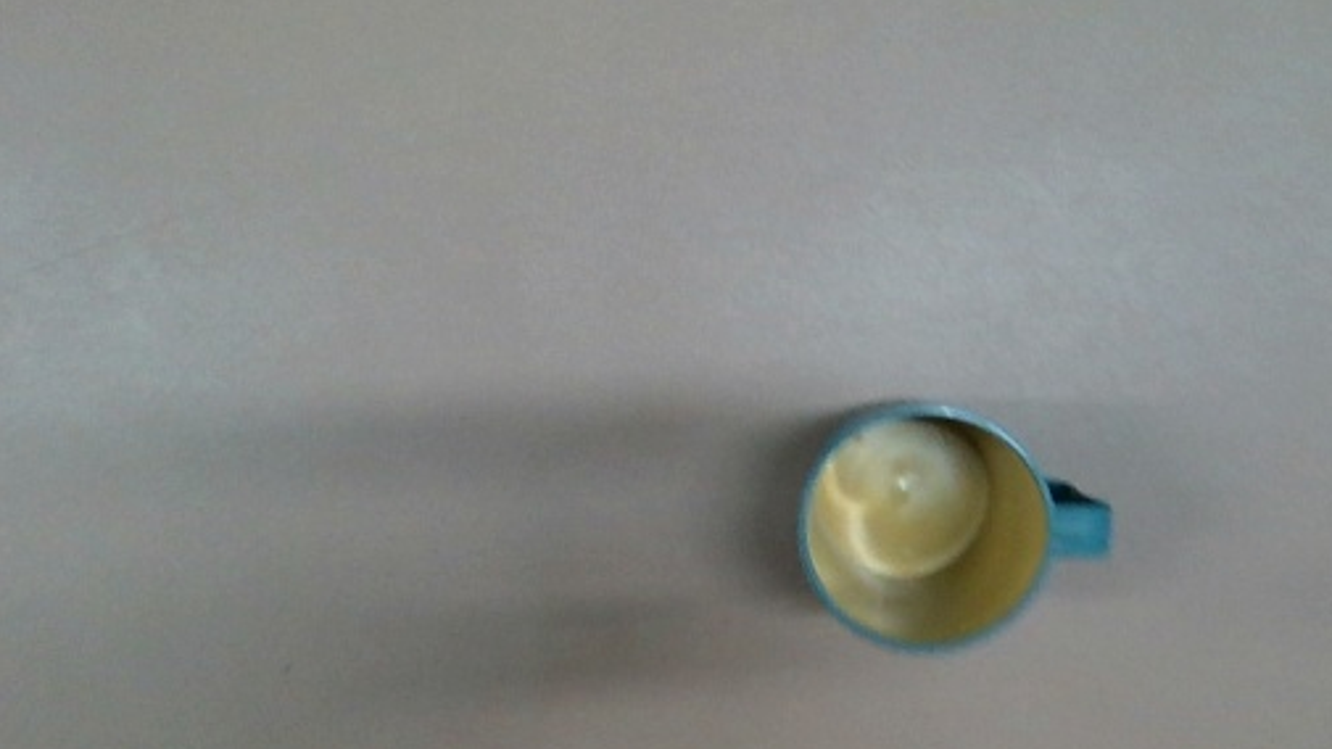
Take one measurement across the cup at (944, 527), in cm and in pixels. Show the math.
Real size ≈ 9.2 cm
Edges: (864, 635), (1012, 436)
Size in the image = √((1012 - 864)² + (635 - 436)²) = 248 px
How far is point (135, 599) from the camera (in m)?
0.441
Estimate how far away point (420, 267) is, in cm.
41.7
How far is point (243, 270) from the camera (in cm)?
41.9
